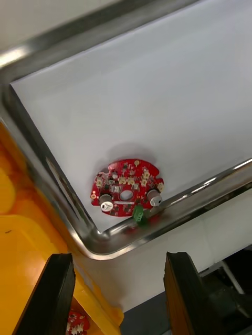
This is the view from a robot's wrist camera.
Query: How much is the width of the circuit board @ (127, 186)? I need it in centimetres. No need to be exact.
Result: Looks like 9 cm.
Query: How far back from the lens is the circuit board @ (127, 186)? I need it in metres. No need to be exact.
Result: Somewhere near 0.26 m.
